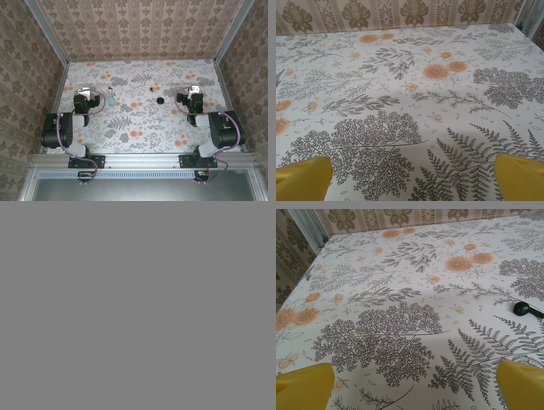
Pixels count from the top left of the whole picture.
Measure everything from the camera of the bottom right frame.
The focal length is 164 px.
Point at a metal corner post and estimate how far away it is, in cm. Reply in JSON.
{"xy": [307, 228], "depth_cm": 39.5}
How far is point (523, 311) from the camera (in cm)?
18.4
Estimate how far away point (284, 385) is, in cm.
6.9
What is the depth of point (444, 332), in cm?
18.7
